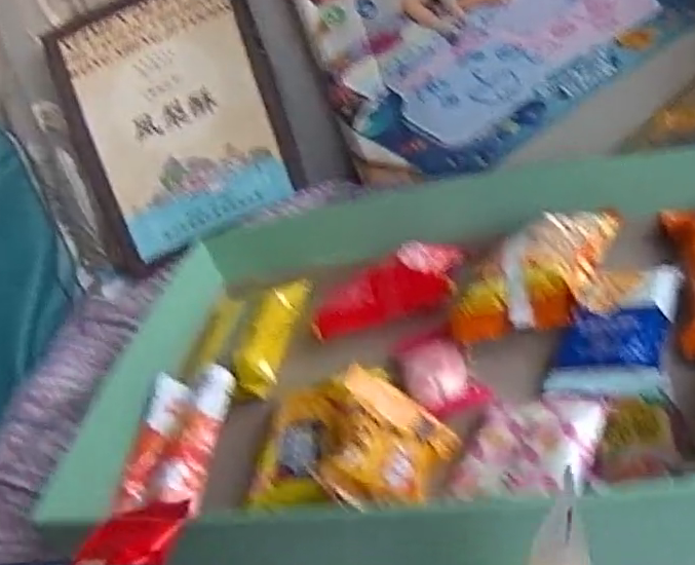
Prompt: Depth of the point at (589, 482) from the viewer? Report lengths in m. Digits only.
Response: 0.291

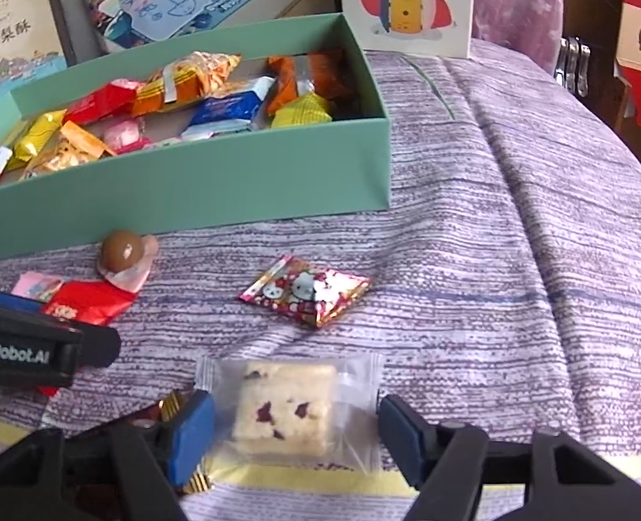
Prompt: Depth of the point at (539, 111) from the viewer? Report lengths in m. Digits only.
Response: 0.343

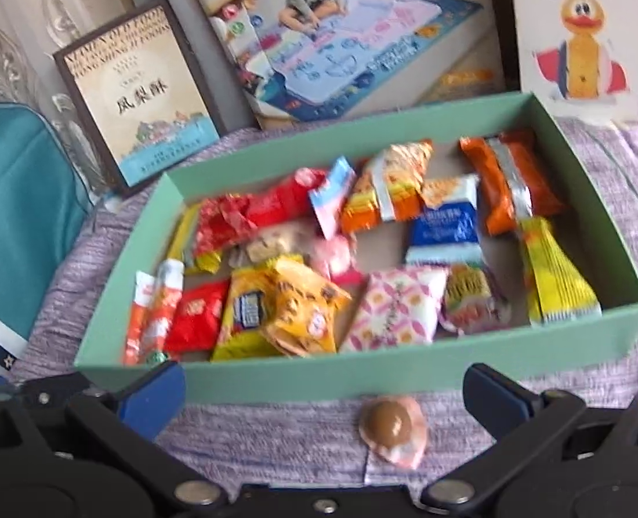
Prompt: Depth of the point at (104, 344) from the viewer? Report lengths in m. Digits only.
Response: 0.315

